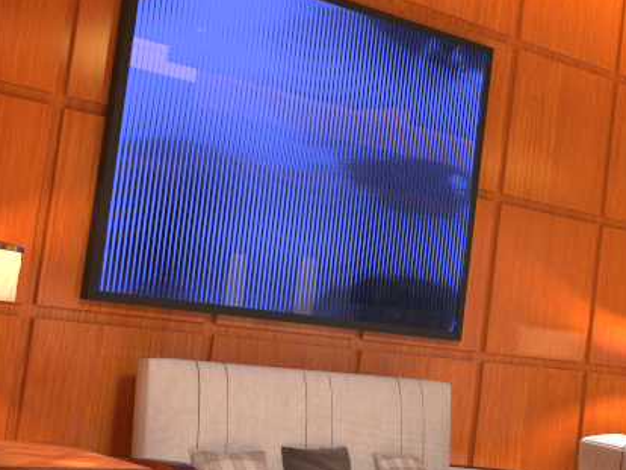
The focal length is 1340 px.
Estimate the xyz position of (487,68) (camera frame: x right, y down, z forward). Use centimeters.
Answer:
(86, -82, 652)

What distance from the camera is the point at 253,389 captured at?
17.9 ft

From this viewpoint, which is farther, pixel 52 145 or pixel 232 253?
pixel 232 253

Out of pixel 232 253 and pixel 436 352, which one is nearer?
pixel 232 253

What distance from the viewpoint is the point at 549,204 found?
6916 mm

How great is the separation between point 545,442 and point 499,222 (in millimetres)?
1197

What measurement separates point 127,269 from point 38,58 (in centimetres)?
87

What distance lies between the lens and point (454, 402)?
21.4ft

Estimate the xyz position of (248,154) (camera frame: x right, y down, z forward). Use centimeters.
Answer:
(-26, -34, 568)

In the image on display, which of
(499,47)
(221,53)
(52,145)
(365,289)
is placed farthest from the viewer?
(499,47)

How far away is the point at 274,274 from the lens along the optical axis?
19.0 ft

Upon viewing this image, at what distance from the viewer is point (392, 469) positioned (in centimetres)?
571

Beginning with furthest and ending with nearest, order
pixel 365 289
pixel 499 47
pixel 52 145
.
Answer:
pixel 499 47 > pixel 365 289 > pixel 52 145

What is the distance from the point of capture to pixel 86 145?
5290 mm

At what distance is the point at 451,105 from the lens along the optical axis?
639 centimetres

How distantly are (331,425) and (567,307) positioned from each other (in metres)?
1.89

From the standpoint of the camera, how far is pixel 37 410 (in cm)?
520

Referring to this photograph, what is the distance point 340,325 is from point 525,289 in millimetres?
1259

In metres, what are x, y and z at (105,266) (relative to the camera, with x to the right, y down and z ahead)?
(-0.79, 0.12, 5.29)

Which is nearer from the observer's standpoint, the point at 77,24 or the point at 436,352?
the point at 77,24

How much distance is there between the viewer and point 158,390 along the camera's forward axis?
17.1 feet

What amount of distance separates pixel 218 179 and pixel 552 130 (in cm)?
212

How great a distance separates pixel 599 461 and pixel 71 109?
2.99 meters
